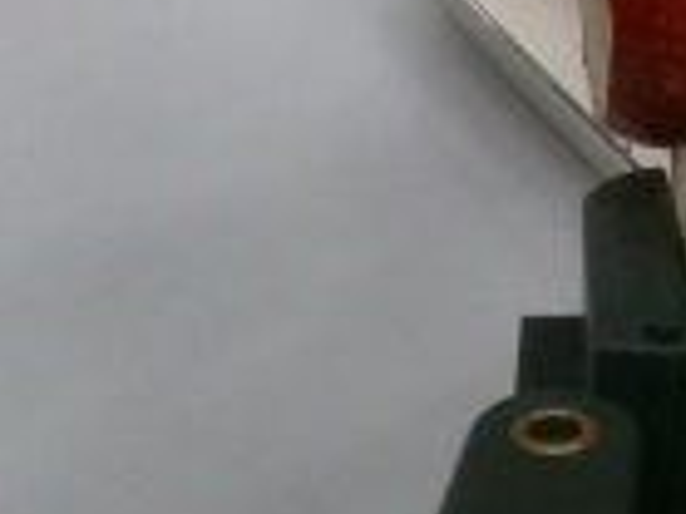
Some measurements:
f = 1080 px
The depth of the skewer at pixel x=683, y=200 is 95 mm.
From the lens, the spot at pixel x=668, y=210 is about 94 mm away.
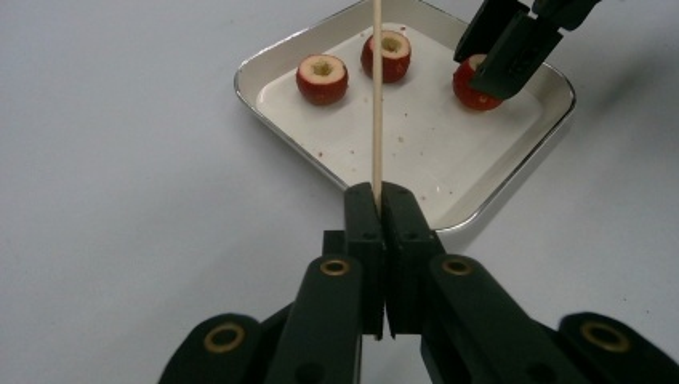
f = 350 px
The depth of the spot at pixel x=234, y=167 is 179 mm.
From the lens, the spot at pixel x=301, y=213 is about 165 mm away.
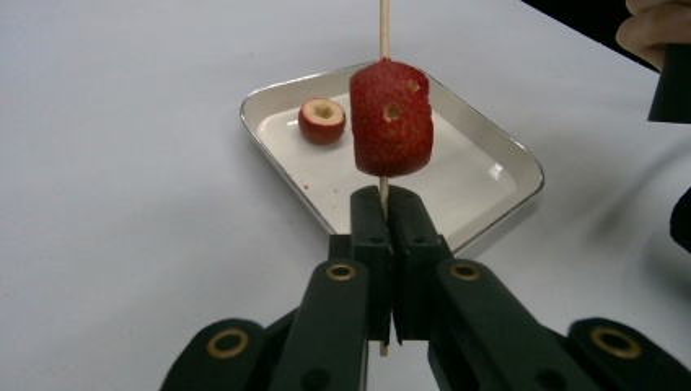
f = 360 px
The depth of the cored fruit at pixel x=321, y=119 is 209 mm.
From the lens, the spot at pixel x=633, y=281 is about 199 mm away.
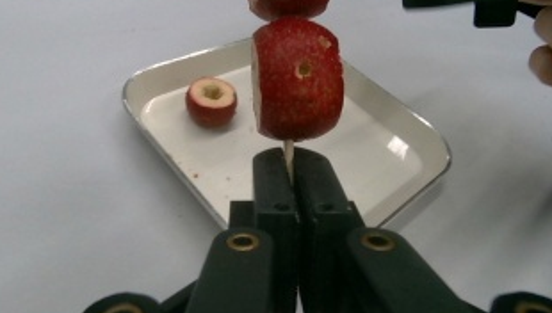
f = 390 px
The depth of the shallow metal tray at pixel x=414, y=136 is 249 mm.
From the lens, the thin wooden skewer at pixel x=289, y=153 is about 100 mm away.
